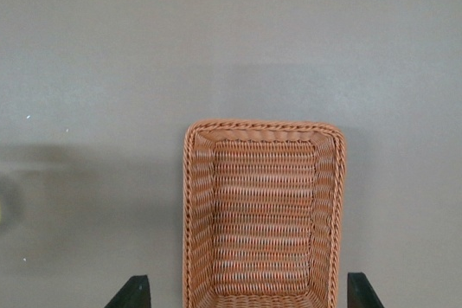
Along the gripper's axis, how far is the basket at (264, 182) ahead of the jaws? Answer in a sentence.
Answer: The fingertips would draw even with the basket at (264, 182) after a forward move of 40.1 centimetres.
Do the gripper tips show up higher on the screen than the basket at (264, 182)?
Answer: No.
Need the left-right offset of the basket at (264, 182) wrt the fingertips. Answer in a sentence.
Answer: Taken left-right from the claw, the basket at (264, 182) is located 0.3 centimetres to the right.
